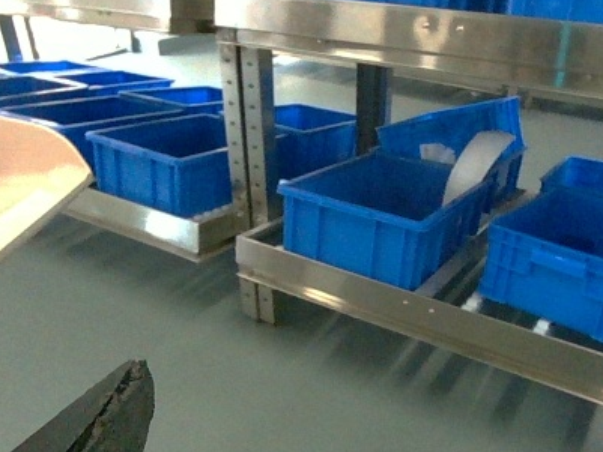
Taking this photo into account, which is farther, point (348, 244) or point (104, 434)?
point (348, 244)

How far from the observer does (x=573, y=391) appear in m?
1.06

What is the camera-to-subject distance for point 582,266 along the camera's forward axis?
1.07m

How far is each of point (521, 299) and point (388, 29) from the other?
590 millimetres

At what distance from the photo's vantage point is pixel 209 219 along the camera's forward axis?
1549 millimetres

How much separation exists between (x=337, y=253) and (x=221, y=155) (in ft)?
1.61

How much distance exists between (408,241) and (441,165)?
505 mm

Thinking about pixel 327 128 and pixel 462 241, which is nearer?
pixel 462 241

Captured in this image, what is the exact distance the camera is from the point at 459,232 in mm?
1409

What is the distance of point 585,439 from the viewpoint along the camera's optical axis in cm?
132.1

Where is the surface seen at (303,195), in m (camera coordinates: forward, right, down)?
(1.310, 0.004, -0.064)

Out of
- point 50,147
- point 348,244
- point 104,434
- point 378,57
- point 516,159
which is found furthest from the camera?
point 516,159

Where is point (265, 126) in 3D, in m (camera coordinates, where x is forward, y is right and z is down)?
(1.464, -0.085, -0.237)

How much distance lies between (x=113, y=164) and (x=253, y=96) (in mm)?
496

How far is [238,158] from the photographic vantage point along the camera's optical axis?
1.53m

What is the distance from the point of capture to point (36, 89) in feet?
8.22

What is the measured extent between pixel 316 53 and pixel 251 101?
0.37m

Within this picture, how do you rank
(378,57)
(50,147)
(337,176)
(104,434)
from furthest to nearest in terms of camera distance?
(337,176) > (378,57) > (50,147) > (104,434)

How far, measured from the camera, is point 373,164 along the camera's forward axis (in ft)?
5.49

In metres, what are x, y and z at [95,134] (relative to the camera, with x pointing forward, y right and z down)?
(1.704, -0.564, -0.250)

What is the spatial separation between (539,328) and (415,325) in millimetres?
243

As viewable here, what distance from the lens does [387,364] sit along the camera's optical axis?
1.59 metres

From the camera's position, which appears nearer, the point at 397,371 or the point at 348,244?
the point at 348,244
